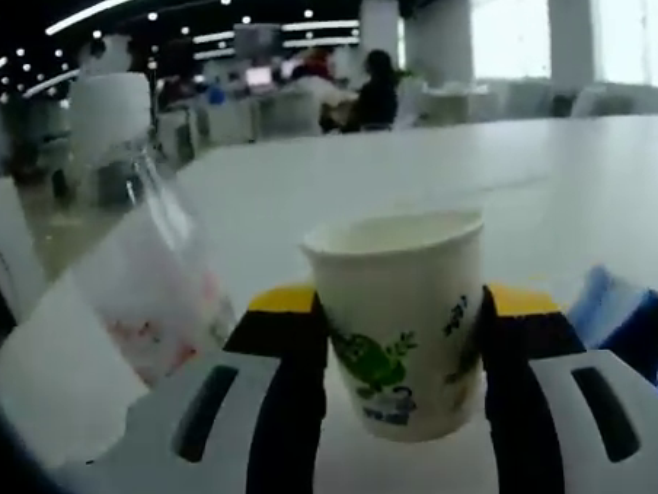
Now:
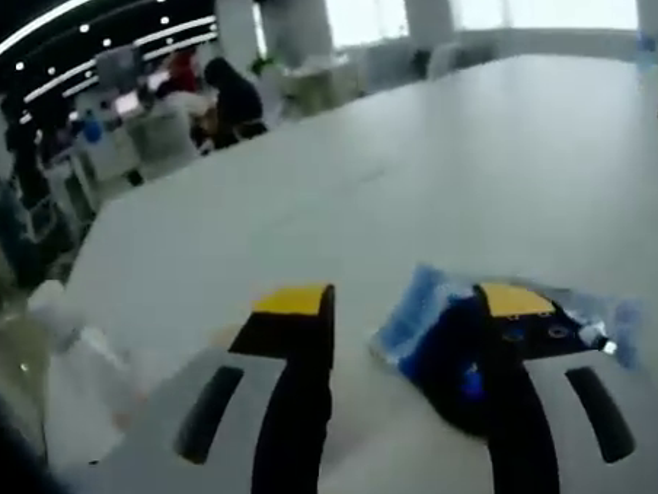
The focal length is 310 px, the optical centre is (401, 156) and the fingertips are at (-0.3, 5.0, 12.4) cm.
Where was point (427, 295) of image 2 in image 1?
[603, 295]
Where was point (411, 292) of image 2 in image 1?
[590, 288]
